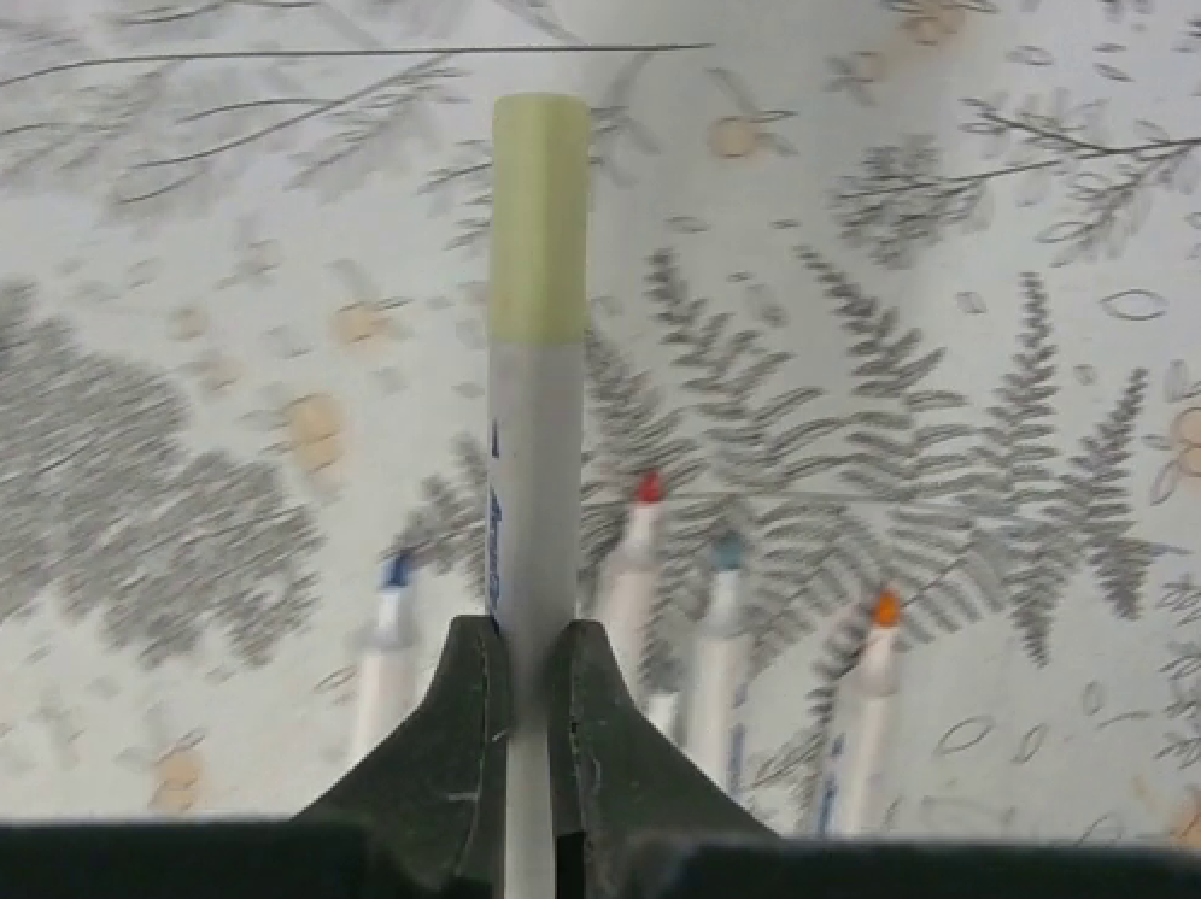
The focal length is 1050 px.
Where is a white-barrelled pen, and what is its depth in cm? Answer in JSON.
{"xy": [536, 121], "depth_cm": 12.6}
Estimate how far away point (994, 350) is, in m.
0.204
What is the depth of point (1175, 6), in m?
0.188
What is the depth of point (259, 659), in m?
0.248
